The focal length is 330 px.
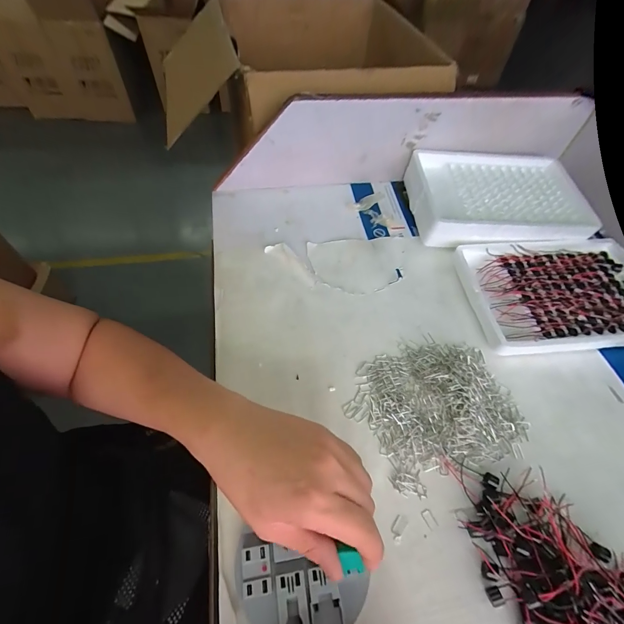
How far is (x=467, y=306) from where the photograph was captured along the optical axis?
16.28 inches

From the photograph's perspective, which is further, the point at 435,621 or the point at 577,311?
the point at 577,311

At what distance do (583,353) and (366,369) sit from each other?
0.261 metres

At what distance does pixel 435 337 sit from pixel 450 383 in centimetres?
6.5

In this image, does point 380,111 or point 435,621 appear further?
point 380,111

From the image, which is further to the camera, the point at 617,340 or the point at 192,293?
the point at 192,293

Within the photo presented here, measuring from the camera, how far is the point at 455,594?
259 mm

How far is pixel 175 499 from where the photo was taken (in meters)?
0.343

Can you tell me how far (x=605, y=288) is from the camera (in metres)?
0.423

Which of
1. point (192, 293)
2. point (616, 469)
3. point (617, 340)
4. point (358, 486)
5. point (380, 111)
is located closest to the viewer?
point (358, 486)

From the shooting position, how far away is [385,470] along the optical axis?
1.004 ft

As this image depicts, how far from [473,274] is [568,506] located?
0.263 meters

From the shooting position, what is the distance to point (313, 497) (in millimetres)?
203

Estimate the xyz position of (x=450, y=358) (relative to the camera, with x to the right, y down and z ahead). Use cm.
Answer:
(15.7, 5.3, 37.2)

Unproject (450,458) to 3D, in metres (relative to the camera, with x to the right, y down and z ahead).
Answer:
(0.132, 0.140, 0.313)

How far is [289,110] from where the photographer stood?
425 millimetres

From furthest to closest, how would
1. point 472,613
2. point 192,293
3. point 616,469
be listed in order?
point 192,293 → point 616,469 → point 472,613

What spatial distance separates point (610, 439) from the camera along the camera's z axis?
33.7cm

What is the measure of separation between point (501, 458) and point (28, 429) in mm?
412

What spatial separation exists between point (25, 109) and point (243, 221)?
207.1 centimetres

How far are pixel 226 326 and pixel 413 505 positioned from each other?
10.21 inches

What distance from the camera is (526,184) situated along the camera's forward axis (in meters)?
0.505

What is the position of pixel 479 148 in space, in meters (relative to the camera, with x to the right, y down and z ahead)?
(0.265, -0.258, 0.519)
